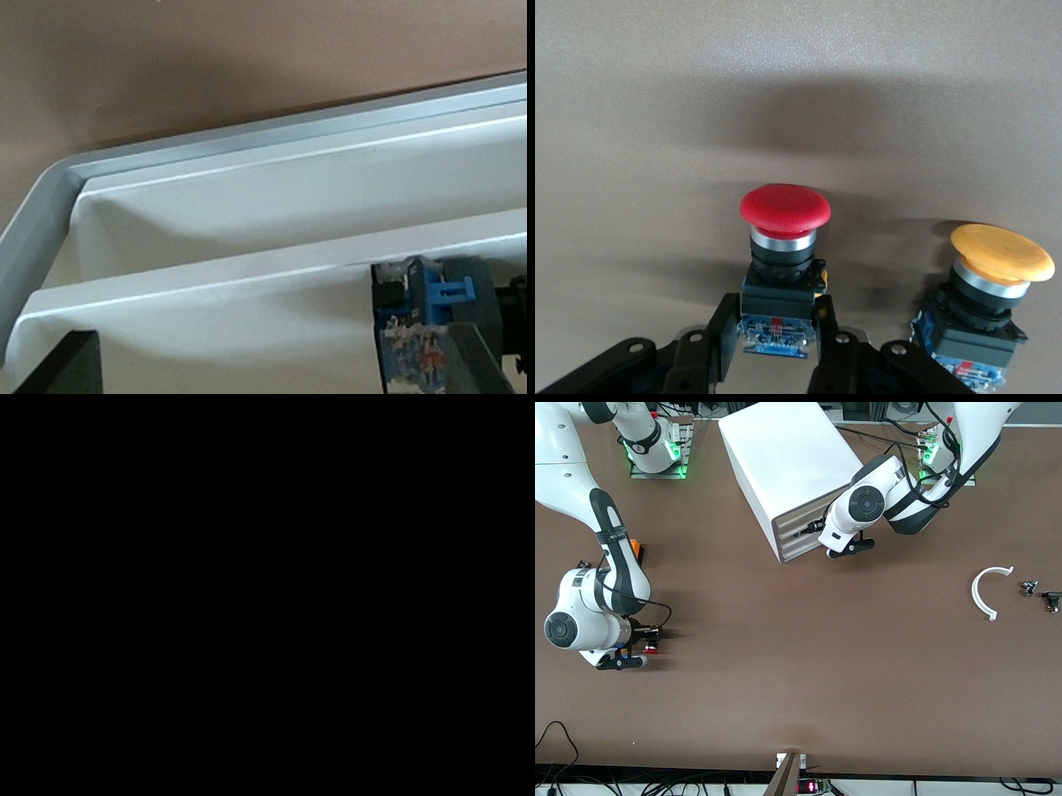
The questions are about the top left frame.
How far is it from the fingertips to the drawer near x=264, y=356 (centimetres)? A rough figure will do. Use a full sentence.
Answer: Distance from the claw tips to the drawer near x=264, y=356 is estimated at 5 cm.
